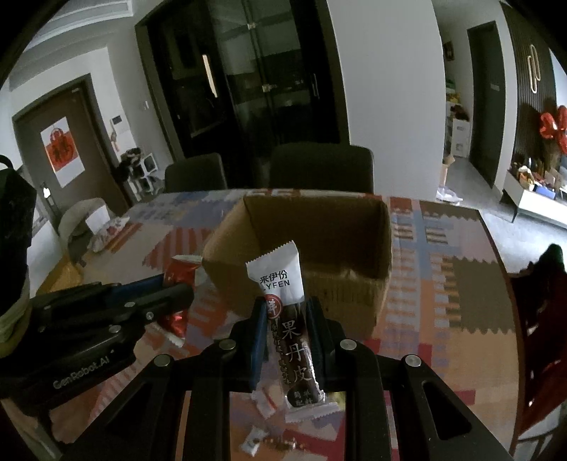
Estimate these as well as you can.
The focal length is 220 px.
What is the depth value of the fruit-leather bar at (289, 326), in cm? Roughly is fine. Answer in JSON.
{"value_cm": 11}

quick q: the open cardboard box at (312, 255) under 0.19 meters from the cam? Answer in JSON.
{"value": false}

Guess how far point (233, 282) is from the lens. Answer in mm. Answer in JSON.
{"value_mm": 276}

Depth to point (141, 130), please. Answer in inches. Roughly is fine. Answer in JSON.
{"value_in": 63}

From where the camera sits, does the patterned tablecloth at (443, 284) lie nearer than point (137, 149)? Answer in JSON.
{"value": true}

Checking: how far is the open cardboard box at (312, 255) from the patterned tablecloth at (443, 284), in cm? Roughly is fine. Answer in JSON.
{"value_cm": 26}

